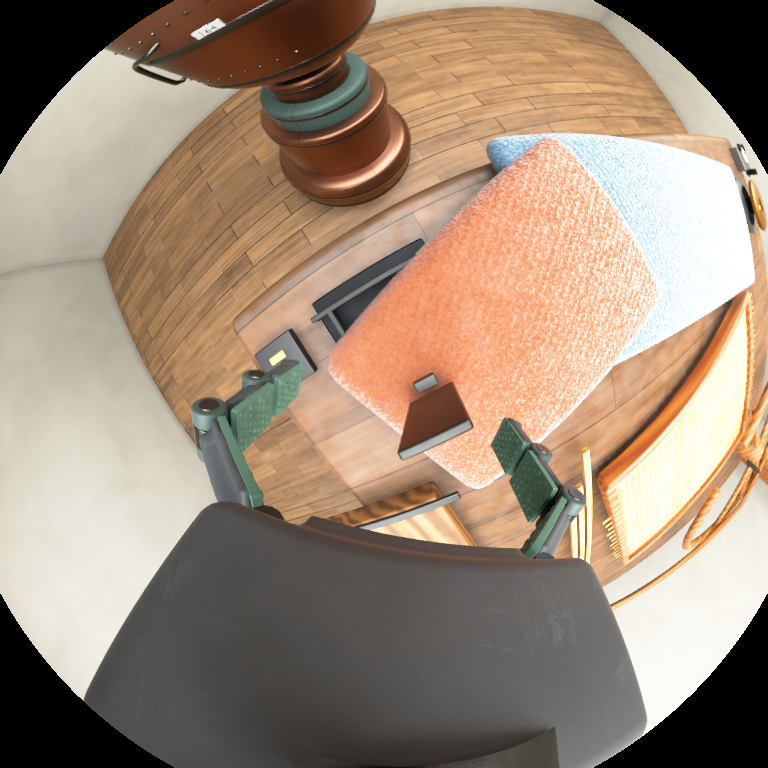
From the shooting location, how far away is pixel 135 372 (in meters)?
1.173

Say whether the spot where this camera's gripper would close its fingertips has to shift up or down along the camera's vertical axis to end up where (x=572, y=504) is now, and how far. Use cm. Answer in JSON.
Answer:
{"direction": "down", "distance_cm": 3.9}

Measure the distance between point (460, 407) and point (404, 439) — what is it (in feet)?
0.176

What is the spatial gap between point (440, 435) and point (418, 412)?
8.0 centimetres

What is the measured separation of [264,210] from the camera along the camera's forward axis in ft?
3.064

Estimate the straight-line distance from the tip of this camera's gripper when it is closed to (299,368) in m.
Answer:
0.070

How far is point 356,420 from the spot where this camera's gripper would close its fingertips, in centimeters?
27.5

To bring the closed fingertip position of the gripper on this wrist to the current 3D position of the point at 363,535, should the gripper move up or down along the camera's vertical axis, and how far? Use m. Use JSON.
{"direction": "down", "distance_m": 0.016}

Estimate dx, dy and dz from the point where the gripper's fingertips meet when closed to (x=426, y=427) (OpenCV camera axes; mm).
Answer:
(23, 21, 43)

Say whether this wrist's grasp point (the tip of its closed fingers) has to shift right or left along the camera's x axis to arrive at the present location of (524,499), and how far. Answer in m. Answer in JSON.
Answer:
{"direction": "right", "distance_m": 0.062}

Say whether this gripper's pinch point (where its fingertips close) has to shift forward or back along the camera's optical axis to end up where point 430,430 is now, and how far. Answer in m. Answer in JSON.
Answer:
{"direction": "forward", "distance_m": 0.032}

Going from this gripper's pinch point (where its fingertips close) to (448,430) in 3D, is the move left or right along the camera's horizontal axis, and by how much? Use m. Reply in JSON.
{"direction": "right", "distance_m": 0.035}

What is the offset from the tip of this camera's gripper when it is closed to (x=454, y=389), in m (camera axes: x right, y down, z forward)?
(0.063, -0.009, 0.106)

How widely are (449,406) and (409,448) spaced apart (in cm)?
6.1

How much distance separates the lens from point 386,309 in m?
0.303

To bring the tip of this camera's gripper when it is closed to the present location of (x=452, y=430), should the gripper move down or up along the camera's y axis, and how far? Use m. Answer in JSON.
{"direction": "down", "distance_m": 0.019}

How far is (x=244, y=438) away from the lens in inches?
4.10

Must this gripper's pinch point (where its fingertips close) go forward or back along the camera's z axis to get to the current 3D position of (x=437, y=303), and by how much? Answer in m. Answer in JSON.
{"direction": "forward", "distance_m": 0.123}

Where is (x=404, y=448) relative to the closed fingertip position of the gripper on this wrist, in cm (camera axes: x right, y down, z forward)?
(0.3, 3.4, 2.7)

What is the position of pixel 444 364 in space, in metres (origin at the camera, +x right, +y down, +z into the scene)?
(0.074, -0.024, 0.318)
